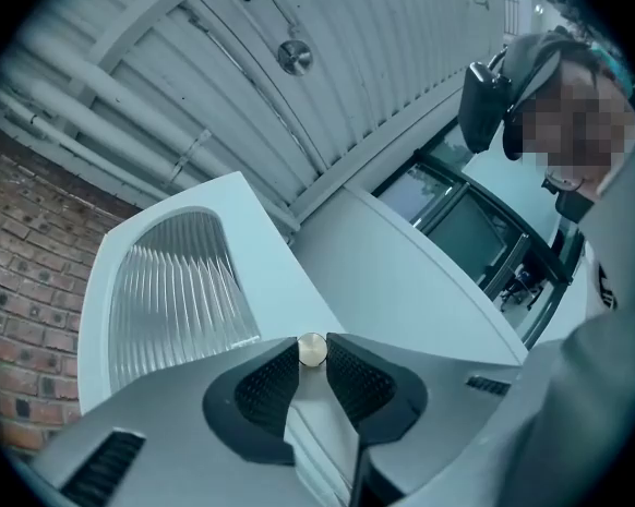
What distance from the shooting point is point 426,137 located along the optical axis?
59.15 inches

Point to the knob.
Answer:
(311, 349)

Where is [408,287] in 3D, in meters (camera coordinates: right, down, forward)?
(0.636, 0.236, 1.061)

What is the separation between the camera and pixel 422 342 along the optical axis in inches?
35.66

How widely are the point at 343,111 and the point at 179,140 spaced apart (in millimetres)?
1306

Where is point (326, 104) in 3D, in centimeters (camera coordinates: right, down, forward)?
(8.3, -121.7, 106.7)

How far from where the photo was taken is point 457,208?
1.312 m

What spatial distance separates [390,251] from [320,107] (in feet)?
4.182

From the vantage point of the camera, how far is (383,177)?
5.370 ft

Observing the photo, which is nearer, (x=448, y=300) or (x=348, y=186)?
(x=448, y=300)

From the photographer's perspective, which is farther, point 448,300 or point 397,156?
point 397,156

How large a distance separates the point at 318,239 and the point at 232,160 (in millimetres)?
947

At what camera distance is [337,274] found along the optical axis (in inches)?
51.24

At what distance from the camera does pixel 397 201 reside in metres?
1.612

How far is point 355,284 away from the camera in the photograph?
1.219 m

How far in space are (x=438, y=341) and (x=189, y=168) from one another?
5.876 ft

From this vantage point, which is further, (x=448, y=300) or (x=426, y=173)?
(x=426, y=173)

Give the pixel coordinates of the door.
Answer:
[171,289]

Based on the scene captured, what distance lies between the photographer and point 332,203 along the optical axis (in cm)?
154.1
